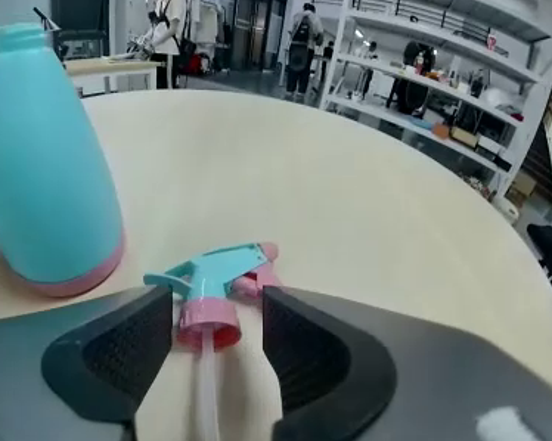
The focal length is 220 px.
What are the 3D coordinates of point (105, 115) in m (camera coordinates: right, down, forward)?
(-0.331, -0.201, 0.322)

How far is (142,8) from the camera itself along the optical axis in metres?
1.90

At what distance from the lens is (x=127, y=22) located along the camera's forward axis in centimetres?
187.8

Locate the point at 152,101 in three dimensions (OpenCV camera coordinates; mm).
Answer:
(-288, -285, 427)

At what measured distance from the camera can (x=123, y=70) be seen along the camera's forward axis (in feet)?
3.23

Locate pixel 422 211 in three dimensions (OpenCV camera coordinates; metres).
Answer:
(0.219, -0.006, 0.323)

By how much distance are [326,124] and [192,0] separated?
4397 millimetres

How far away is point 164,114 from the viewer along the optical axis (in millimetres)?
384

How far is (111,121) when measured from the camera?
31.0cm

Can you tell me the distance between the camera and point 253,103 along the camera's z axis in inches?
21.19

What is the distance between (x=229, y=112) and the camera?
45.3cm

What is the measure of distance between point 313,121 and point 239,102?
0.20 metres

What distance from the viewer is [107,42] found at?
7.259ft

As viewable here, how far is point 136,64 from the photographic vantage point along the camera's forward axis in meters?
1.05
